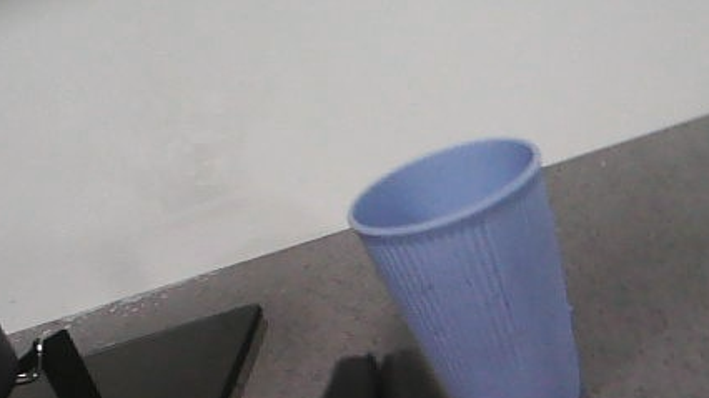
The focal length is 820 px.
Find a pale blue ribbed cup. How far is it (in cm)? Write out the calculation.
Location: (456, 227)
Edges: (413, 331), (558, 249)
Size in the image = sqrt((558 - 413)**2 + (331 - 249)**2) = 167 px
True size ~ 6.5 cm
Distance from the camera = focal length * true size / size in the image = 820 * 6.5 / 167 = 31.9 cm
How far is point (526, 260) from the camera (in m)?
0.30
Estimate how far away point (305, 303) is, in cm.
53.0
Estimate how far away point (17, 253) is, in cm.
64.7
